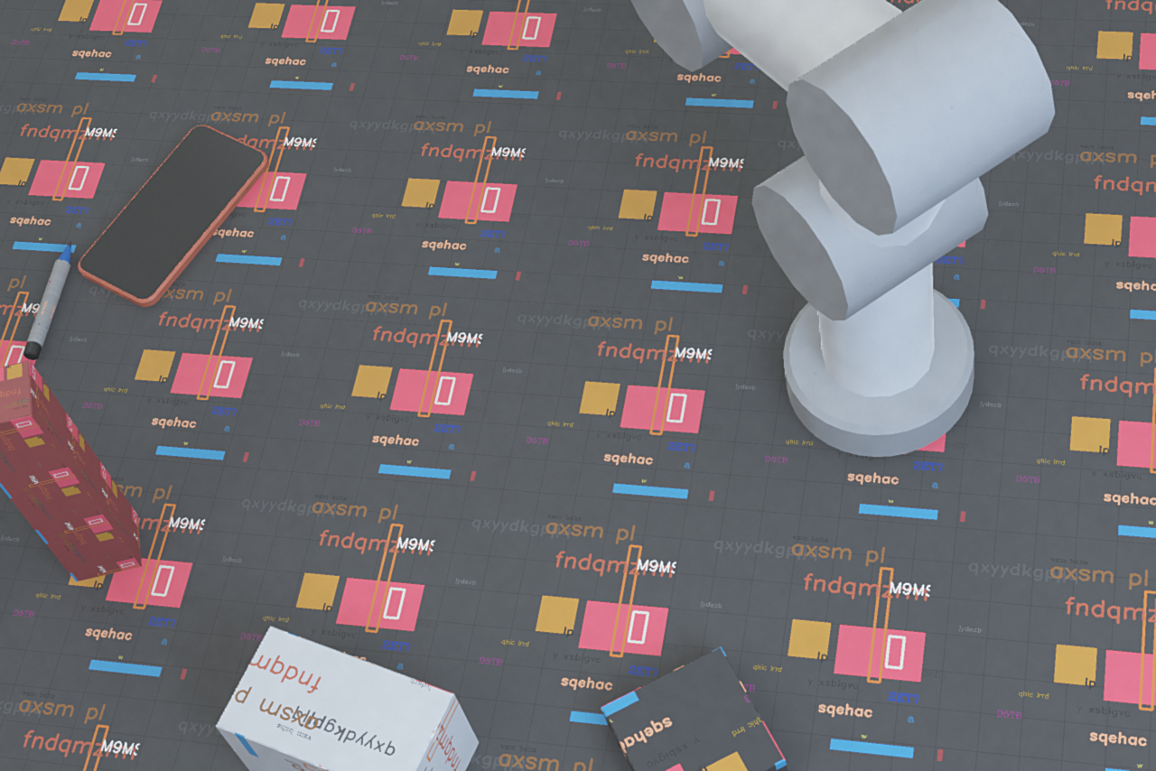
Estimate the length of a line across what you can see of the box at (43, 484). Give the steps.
True size ≈ 5.7 cm
Opposite edges: (15, 505), (92, 451)
Size in the image = √((92 - 15)² + (505 - 451)²) = 94 px
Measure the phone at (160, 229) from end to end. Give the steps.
True size ≈ 14.5 cm
Opposite edges: (110, 290), (236, 139)
Size in the image = √((236 - 110)² + (290 - 139)²) = 197 px
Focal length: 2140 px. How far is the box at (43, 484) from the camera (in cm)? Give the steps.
Distance from the camera = focal length × true size / size in the image = 2140 × 5.7 / 94 = 129.8 cm
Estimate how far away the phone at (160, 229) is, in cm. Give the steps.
Distance from the camera = focal length × true size / size in the image = 2140 × 14.5 / 197 = 157.5 cm
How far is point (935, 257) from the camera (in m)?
1.20
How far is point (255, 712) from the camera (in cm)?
122.0
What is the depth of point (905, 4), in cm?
151.5
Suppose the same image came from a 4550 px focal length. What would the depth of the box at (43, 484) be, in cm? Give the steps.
Distance from the camera = focal length × true size / size in the image = 4550 × 5.7 / 94 = 275.9 cm
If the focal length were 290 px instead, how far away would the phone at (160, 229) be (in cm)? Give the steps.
Distance from the camera = focal length × true size / size in the image = 290 × 14.5 / 197 = 21.3 cm
